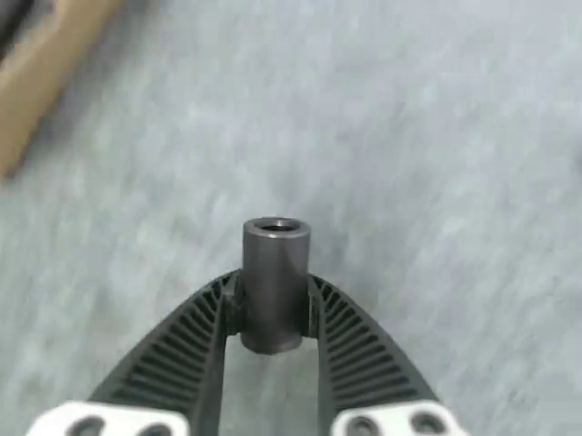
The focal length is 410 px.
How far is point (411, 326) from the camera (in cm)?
18.9
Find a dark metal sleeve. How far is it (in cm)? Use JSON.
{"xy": [275, 259], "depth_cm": 11.0}
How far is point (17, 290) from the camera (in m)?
0.150
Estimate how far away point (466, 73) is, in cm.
25.5
